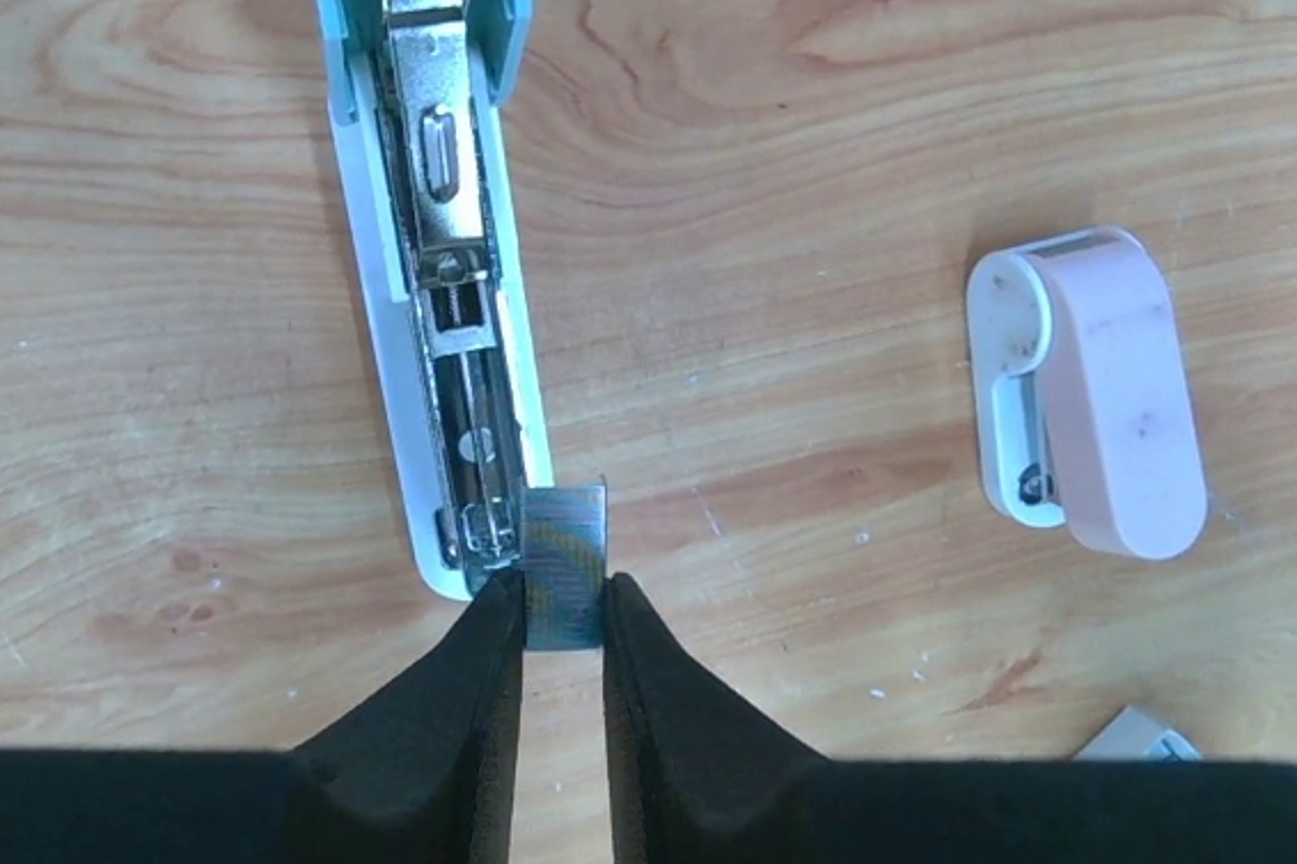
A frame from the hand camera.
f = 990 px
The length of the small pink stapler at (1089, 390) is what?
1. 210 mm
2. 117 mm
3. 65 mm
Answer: 3
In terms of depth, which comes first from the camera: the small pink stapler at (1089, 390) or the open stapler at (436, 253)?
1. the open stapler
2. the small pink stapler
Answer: 1
